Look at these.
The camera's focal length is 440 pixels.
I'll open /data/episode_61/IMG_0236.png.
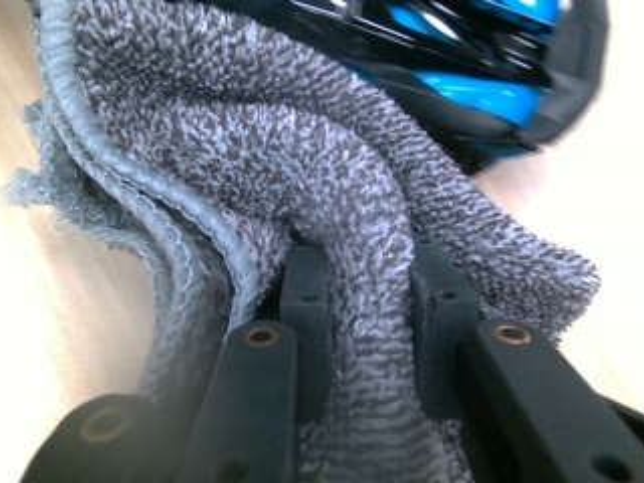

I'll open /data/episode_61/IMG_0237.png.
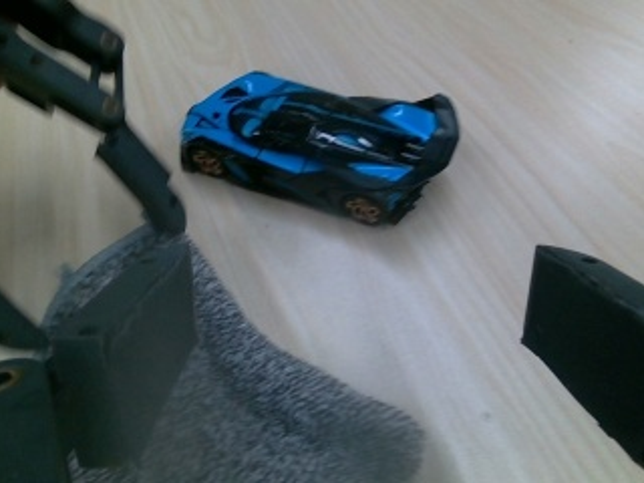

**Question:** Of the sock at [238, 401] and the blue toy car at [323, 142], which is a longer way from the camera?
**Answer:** The blue toy car.

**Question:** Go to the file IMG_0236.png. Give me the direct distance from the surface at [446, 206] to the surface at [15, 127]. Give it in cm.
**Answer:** 11.8 cm.

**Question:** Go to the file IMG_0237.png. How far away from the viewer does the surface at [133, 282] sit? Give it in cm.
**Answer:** 7.7 cm.

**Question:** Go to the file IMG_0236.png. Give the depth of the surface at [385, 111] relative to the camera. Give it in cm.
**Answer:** 8.7 cm.

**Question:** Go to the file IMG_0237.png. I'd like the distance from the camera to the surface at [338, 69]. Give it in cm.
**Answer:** 29.3 cm.

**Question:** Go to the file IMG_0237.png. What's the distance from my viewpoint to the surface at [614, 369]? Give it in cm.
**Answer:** 7.4 cm.

